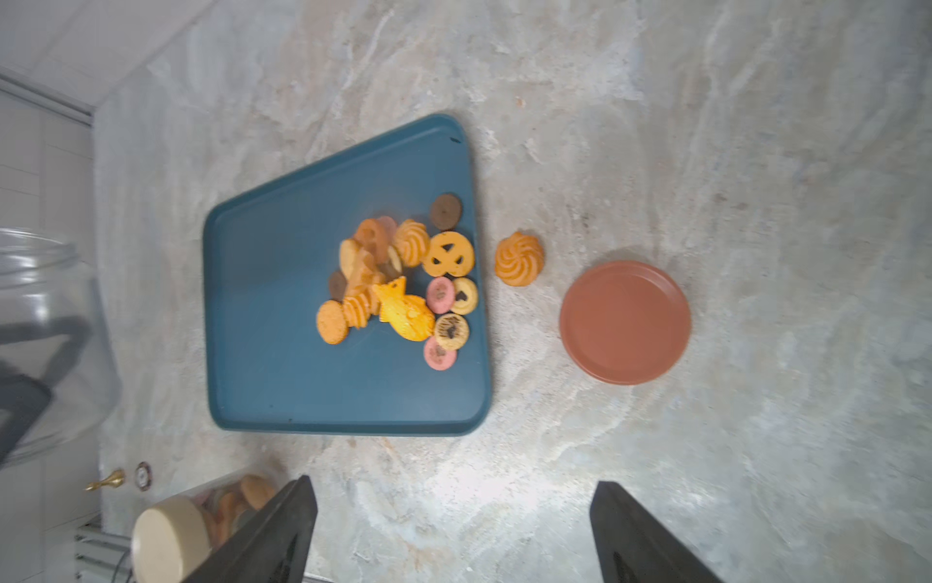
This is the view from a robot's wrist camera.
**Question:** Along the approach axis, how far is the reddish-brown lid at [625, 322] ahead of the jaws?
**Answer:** I'd say 14 cm.

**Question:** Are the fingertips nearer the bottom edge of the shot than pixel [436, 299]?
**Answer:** Yes.

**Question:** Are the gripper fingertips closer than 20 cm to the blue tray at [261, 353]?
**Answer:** no

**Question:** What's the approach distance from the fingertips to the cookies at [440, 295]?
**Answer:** Looks like 20 cm.

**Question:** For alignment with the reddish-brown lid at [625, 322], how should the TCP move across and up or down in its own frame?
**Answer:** It's 12 cm right and 2 cm down in the gripper's frame.

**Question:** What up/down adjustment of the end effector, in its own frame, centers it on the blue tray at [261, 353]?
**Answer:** The TCP, moving up or down in the gripper's frame to center on the blue tray at [261, 353], needs to go 13 cm down.

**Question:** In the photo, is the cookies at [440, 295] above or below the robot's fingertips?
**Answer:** In the photo, the cookies at [440, 295] is above the robot's fingertips.

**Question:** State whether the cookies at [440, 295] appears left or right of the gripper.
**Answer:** For the cookies at [440, 295], it's left.

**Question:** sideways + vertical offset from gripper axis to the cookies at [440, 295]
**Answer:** Aligning the claw with the cookies at [440, 295] in the gripper frame takes 1 cm left and 3 cm down.

